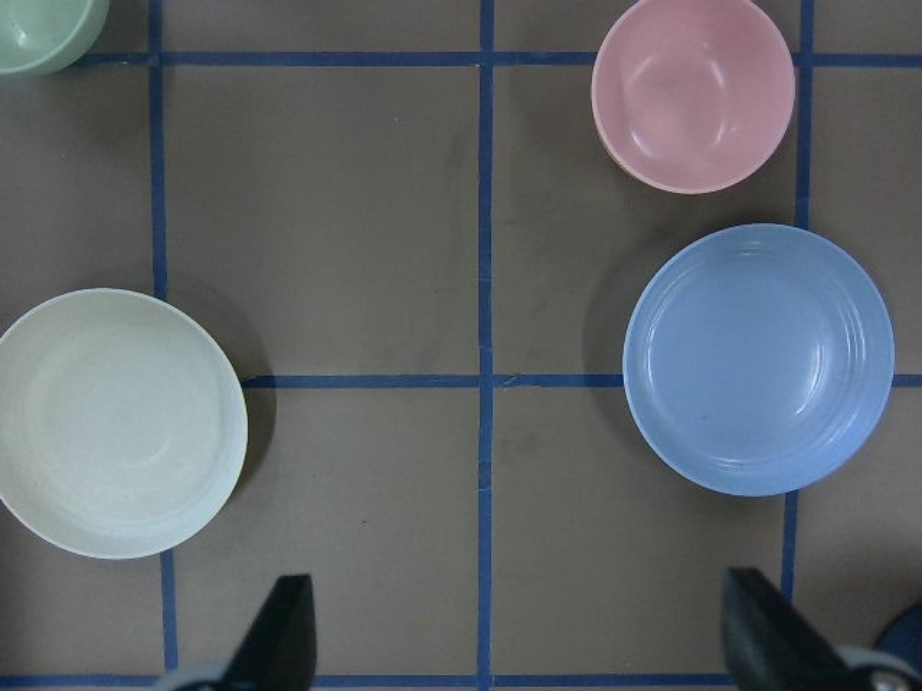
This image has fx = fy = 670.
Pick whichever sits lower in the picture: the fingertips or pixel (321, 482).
In the picture, the fingertips appear lower than pixel (321, 482).

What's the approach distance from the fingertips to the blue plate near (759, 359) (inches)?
Looks like 14 in.

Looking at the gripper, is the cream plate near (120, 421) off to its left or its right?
Should be left.

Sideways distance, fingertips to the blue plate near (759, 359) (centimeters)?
Should be 21 cm right.

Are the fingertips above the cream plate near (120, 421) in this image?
No.

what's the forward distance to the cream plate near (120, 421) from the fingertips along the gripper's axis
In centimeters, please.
Roughly 34 cm ahead of the tips.

